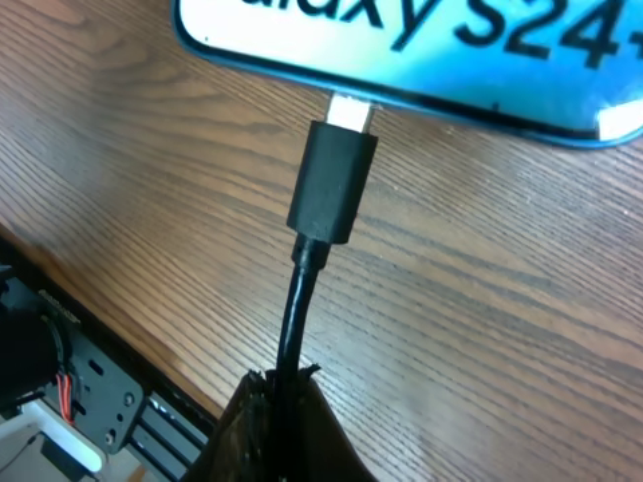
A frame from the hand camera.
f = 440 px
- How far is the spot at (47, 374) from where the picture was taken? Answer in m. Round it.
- It's about 0.30m away.
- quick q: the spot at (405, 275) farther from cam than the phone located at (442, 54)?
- yes
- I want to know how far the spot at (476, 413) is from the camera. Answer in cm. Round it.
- 26cm, roughly.
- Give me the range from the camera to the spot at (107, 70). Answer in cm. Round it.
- That's 31cm.
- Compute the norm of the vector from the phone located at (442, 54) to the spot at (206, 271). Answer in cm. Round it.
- roughly 26cm
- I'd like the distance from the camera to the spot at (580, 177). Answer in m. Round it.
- 0.23m, roughly.
